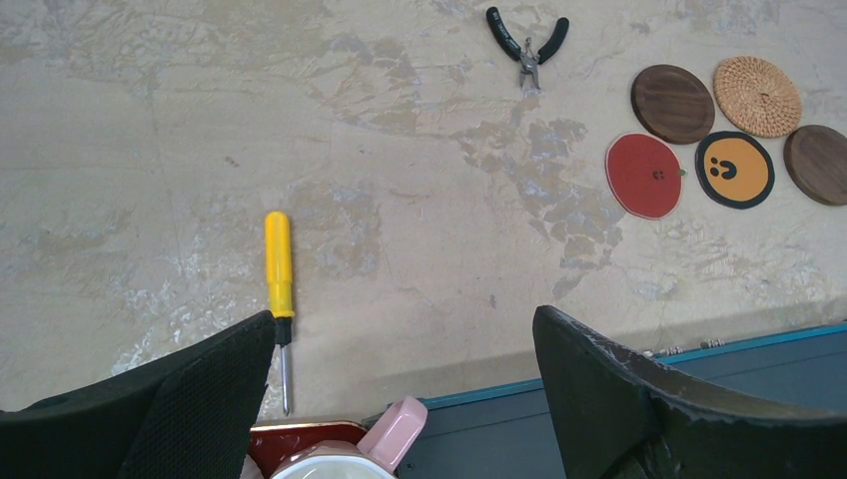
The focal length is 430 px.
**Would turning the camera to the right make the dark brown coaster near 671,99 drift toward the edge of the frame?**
No

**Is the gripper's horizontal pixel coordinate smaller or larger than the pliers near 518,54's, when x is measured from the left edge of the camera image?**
Smaller

